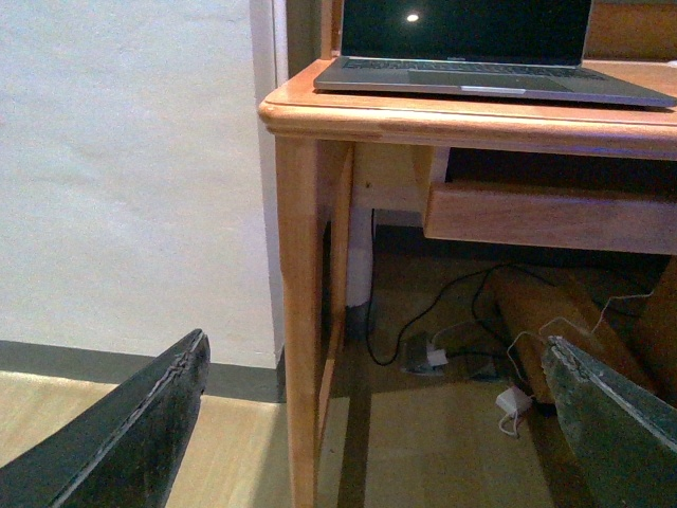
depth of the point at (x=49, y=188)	71.9 centimeters
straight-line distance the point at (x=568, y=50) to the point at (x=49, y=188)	81.2 centimeters
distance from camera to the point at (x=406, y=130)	31.2 centimeters
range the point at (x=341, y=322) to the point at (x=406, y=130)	78.9 centimeters
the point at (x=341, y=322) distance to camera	105.8 centimeters
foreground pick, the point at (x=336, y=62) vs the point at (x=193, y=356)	the point at (x=193, y=356)
